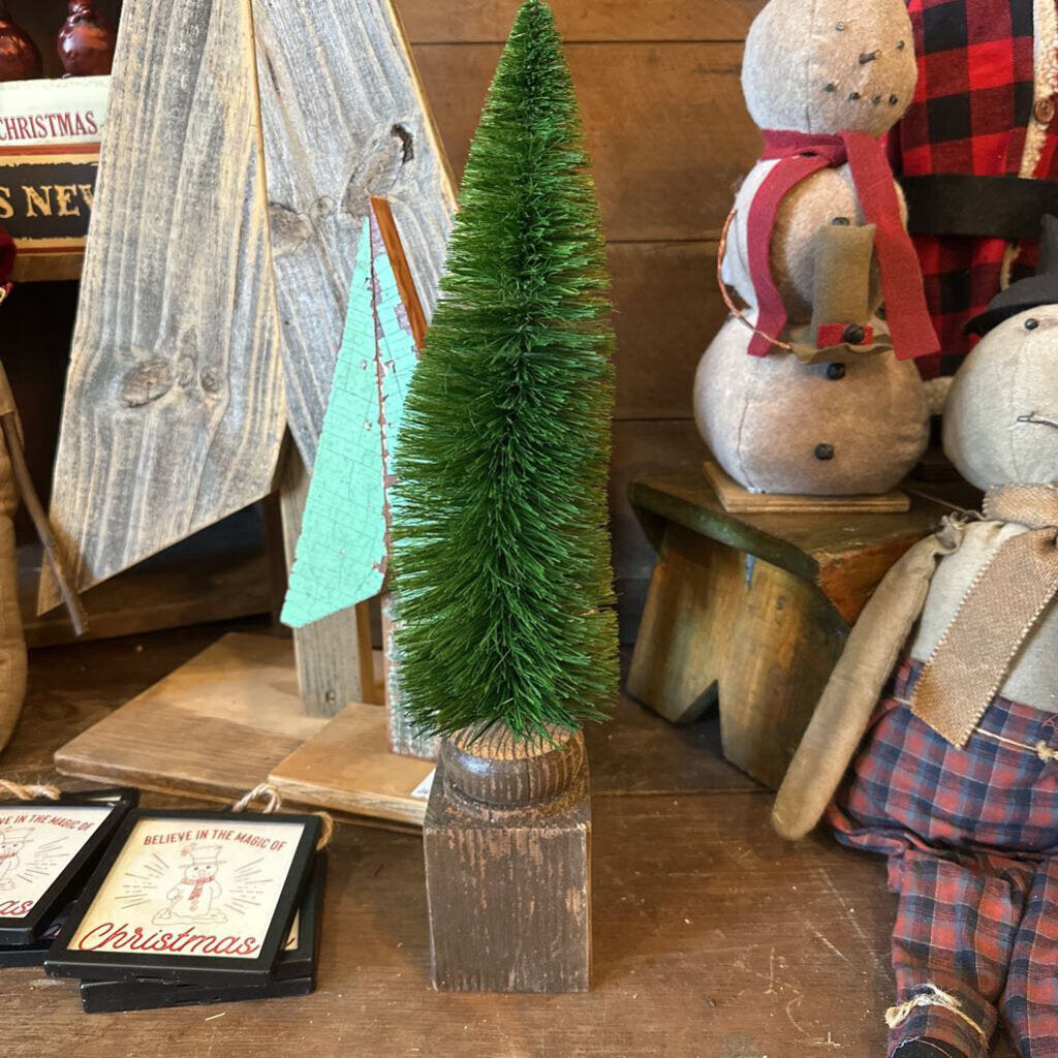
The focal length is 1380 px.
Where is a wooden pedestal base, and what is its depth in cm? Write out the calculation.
Position in the image: (249, 738)
Opposite edges: (58, 750), (433, 766)
Size in the image = √((433 - 58)² + (766 - 750)²) = 375 px
Actual size ≈ 22.2 cm
Depth = focal length · actual size / size in the image = 1380 · 22.2 / 375 = 81.7 cm
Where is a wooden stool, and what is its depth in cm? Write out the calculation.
Position in the image: (754, 611)
Opposite edges: (678, 721), (818, 516)
Size in the image = √((818 - 678)² + (721 - 516)²) = 248 px
Actual size ≈ 14.5 cm
Depth = focal length · actual size / size in the image = 1380 · 14.5 / 248 = 80.7 cm
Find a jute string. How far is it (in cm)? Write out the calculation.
Position in the image: (277, 804)
Opposite edges: (245, 794), (334, 833)
Size in the image = √((334 - 245)² + (833 - 794)²) = 97 px
Actual size ≈ 5.3 cm
Depth = focal length · actual size / size in the image = 1380 · 5.3 / 97 = 75.4 cm
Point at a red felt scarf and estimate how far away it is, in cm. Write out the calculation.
Position in the image: (875, 211)
Opposite edges: (778, 132), (915, 356)
Size in the image = √((915 - 778)² + (356 - 132)²) = 263 px
Actual size ≈ 14.0 cm
Depth = focal length · actual size / size in the image = 1380 · 14.0 / 263 = 73.5 cm
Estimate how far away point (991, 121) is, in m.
0.813
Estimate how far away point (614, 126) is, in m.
0.899
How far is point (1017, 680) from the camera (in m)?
0.685
